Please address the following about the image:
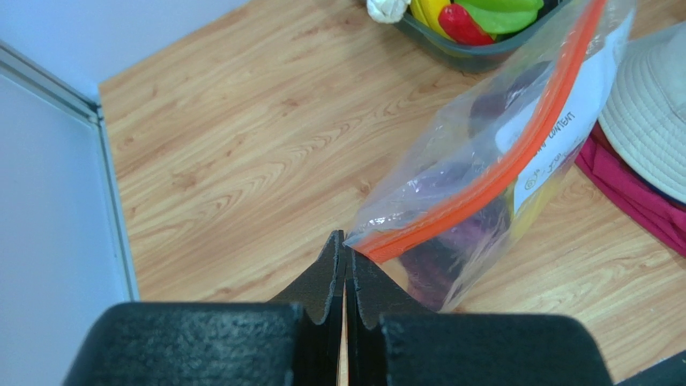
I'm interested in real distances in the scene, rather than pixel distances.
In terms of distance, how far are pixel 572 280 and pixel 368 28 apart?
1.400 ft

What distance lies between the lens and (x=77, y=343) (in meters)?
0.394

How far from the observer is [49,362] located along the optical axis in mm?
358

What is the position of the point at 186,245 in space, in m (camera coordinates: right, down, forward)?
(-0.214, 0.066, 0.460)

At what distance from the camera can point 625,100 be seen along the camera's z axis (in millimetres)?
345

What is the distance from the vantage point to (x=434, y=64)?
47.4cm

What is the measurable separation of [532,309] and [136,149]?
1.898 feet

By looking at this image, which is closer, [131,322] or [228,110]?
[131,322]

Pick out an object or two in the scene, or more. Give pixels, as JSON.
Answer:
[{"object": "zipper", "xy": [499, 164]}]

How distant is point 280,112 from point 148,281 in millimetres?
289

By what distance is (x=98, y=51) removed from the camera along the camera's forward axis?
0.562 m

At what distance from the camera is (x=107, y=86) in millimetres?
597

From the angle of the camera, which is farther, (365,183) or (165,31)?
(165,31)

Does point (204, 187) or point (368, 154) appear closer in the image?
point (368, 154)

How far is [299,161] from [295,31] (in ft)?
0.757

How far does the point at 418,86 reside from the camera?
0.467 metres

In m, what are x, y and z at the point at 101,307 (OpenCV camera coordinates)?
(-0.317, 0.143, 0.442)

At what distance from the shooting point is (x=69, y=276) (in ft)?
1.414
